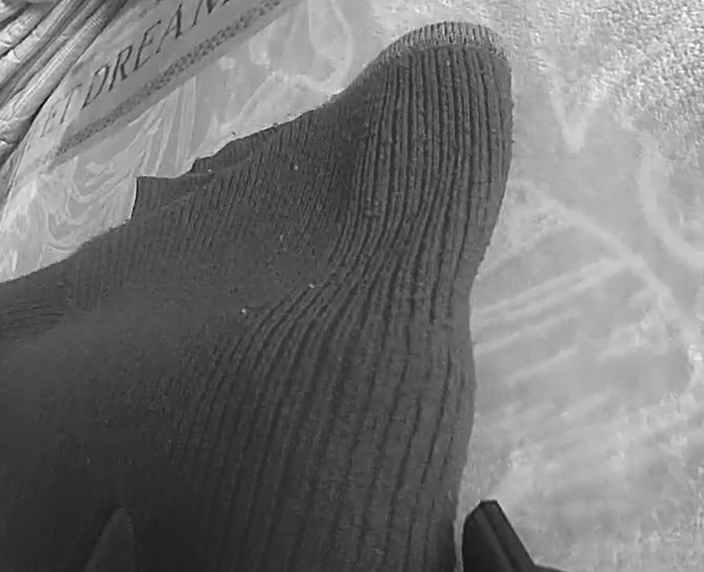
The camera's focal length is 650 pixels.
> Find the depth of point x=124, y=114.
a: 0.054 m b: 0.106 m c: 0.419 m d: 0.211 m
c
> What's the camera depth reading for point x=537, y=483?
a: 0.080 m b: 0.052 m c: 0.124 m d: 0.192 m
c
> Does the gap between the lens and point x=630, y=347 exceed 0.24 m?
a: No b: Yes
a
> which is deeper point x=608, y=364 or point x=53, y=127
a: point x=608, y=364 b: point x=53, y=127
b
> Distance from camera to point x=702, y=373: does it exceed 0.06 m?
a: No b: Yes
b
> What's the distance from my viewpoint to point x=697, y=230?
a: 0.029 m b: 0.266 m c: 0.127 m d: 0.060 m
c
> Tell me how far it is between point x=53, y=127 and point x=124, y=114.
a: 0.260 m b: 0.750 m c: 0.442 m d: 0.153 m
d
